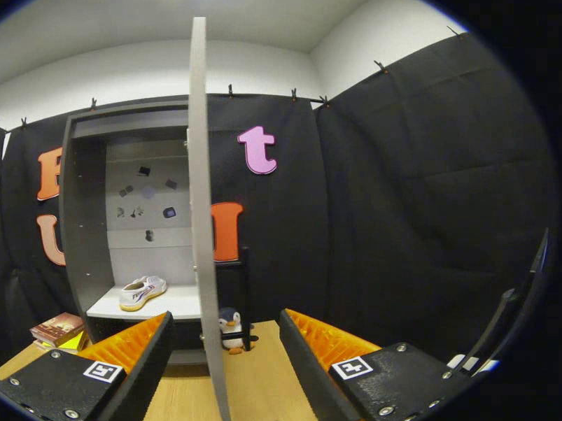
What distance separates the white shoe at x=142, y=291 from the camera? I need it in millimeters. 514 millimeters
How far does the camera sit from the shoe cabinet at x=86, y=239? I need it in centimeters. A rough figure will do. 47 centimeters
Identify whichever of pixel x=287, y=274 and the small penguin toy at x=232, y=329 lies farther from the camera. Pixel x=287, y=274
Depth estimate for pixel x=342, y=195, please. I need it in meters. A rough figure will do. 1.15 meters
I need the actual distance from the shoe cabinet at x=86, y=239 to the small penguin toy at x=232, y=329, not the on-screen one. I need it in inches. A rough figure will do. 24 inches
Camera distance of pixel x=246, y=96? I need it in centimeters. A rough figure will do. 106 centimeters
